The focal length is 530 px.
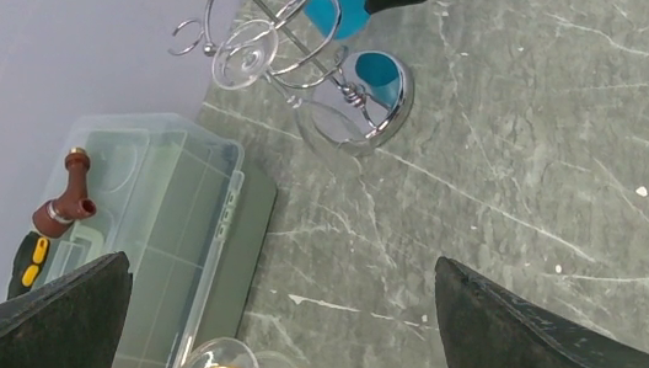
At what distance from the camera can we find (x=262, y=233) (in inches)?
27.37

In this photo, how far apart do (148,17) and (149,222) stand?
377 millimetres

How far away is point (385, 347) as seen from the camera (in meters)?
0.574

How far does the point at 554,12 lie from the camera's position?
25.12 inches

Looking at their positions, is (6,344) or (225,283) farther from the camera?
(225,283)

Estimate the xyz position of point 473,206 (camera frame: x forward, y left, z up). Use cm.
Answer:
(59.1, -16.3, -2.5)

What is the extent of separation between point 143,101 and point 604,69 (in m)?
0.603

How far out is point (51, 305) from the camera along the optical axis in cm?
10.1

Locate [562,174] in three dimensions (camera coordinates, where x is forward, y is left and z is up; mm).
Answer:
(559, -245, 10)

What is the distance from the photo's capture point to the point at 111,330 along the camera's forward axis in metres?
0.134

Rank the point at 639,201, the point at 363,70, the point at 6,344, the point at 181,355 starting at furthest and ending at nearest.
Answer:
the point at 363,70, the point at 181,355, the point at 639,201, the point at 6,344

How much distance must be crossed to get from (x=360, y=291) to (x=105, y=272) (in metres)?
0.505

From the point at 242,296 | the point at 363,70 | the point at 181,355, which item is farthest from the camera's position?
the point at 363,70

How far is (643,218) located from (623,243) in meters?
0.029

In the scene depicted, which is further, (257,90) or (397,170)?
(257,90)

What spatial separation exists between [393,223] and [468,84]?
192mm

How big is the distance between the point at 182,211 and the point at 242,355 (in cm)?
32.6

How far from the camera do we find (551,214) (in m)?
0.548

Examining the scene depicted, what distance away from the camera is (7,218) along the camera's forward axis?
2.057ft

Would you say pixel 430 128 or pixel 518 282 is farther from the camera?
pixel 430 128

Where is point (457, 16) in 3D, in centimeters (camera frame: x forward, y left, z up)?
(70.2, -17.2, 21.6)

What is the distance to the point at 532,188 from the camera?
22.34 inches

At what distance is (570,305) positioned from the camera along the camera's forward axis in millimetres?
506
